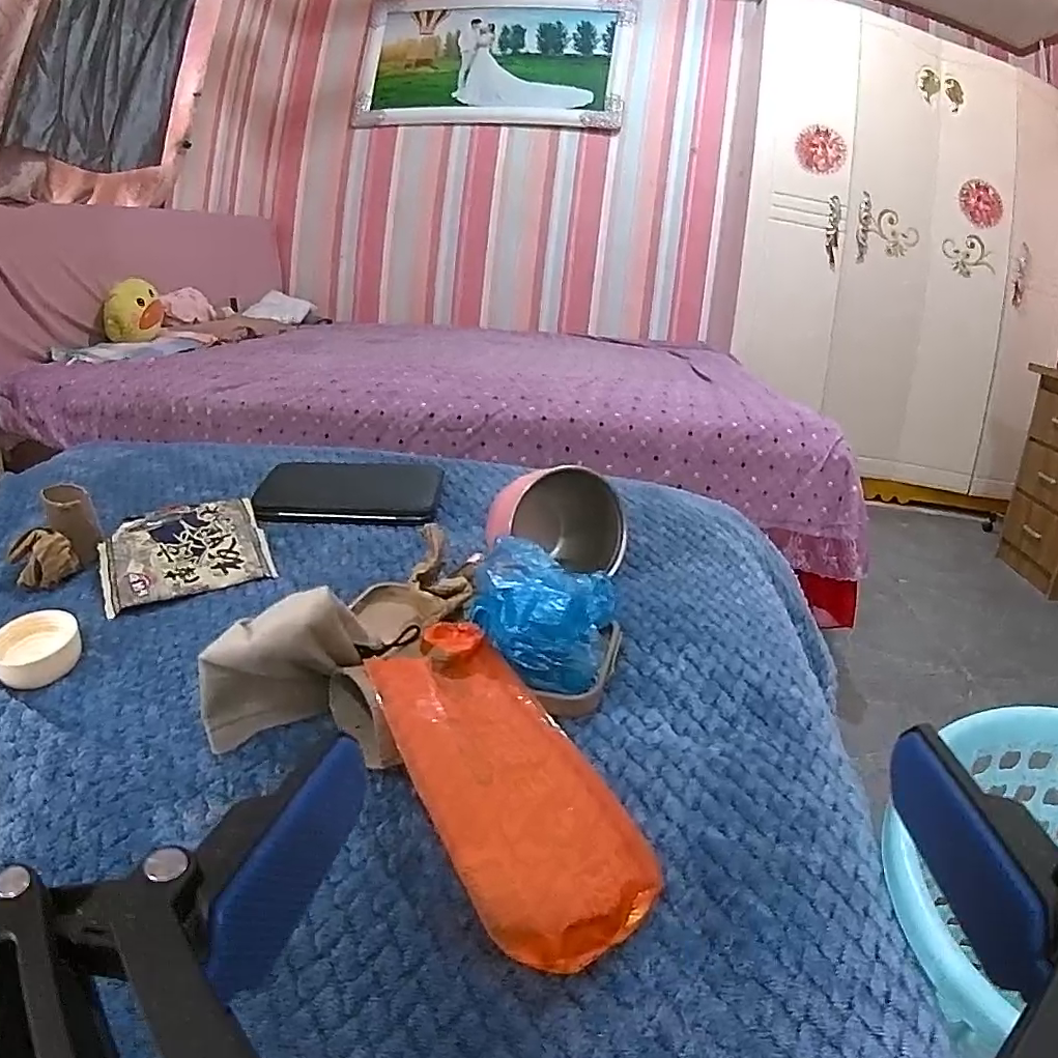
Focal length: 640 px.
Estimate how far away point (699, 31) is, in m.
2.336
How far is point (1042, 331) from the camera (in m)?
2.311
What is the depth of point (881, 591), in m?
1.712
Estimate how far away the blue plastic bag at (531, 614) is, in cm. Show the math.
True size ≈ 6.2 cm
Edge pixels: (478, 591), (602, 646)
Size in the image = √((602 − 478)² + (646 − 591)²) = 136 px
Depth = focal length × true size ÷ size in the image = 640 × 6.2 ÷ 136 = 29.2 cm
